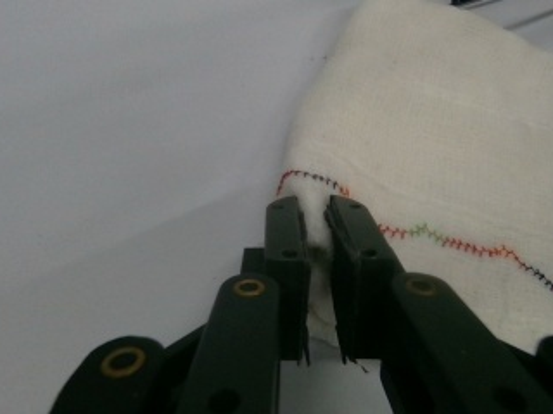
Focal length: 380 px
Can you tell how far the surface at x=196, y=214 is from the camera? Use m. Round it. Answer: about 0.12 m
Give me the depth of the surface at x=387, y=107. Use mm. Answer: about 118 mm
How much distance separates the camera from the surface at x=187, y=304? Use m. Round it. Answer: about 0.11 m
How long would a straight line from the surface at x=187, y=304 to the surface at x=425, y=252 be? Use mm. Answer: about 67 mm
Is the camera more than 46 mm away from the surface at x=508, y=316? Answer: yes
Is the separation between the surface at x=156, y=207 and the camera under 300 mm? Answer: yes
